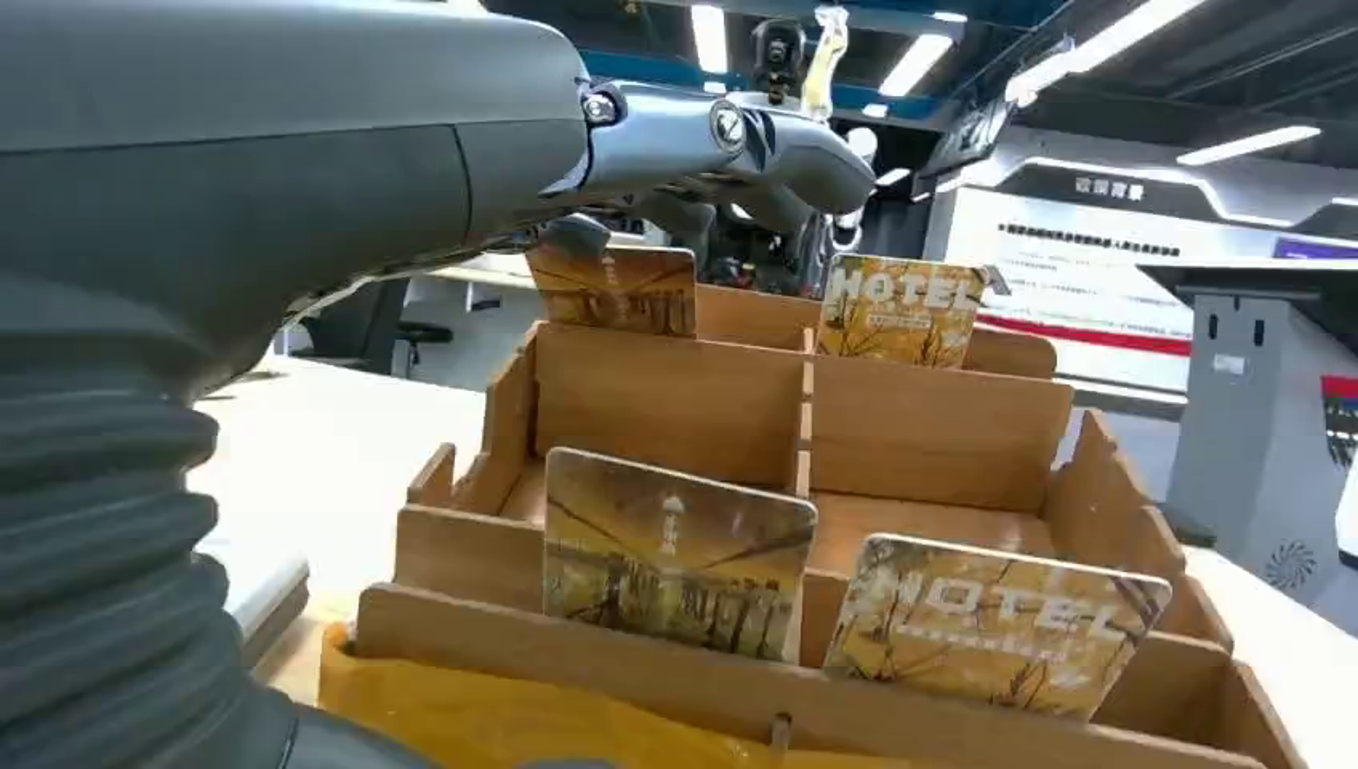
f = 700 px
Before the grasp: does the yellowish hotel cards located at <679, 553> fit within a 0.82 inches grip aperture?
(1) No
(2) Yes

1

What's the distance from my viewpoint to the yellowish hotel cards located at <679, 553>?
(1) 2 inches
(2) 1 inch
(3) 5 inches

3

